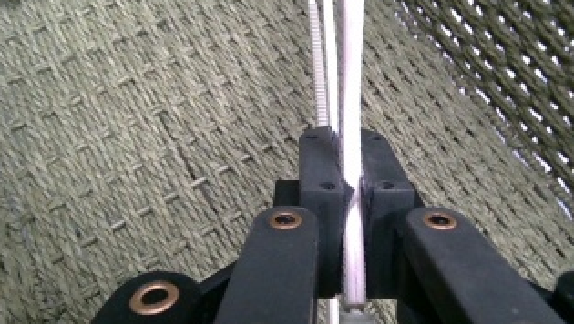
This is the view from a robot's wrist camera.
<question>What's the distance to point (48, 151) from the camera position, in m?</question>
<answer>0.200</answer>
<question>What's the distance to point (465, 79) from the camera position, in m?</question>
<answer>0.239</answer>
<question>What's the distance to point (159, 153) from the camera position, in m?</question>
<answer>0.205</answer>
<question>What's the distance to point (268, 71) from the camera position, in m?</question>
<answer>0.231</answer>
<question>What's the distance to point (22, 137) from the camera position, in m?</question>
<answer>0.203</answer>
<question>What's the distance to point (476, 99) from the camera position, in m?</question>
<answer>0.236</answer>
